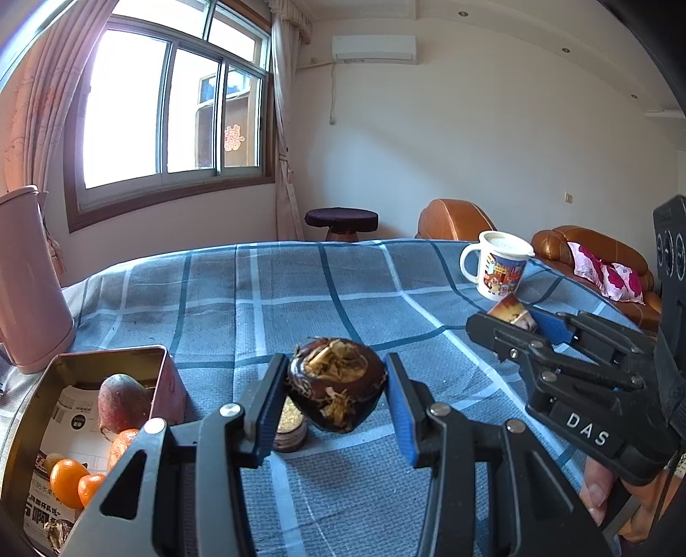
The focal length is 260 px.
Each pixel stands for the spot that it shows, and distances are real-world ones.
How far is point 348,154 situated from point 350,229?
2.698ft

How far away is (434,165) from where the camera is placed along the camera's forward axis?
2074 millimetres

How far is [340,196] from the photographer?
95.11 inches

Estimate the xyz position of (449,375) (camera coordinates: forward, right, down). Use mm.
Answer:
(231, 112, 80)

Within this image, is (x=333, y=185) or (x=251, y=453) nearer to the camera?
(x=251, y=453)

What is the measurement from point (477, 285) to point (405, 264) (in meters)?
0.14

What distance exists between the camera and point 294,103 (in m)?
2.08

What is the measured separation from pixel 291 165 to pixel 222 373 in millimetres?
2564

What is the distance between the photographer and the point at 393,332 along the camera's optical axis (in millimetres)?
297

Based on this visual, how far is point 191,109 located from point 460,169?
7.304 ft

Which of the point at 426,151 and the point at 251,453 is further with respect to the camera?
the point at 426,151

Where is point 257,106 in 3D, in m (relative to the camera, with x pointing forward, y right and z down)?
(1.759, -0.663, -1.597)

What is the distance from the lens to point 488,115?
1.70m

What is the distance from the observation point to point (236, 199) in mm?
1729

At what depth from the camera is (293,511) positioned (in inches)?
4.57

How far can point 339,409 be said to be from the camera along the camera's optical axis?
0.09m

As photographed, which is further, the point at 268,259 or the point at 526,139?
the point at 526,139
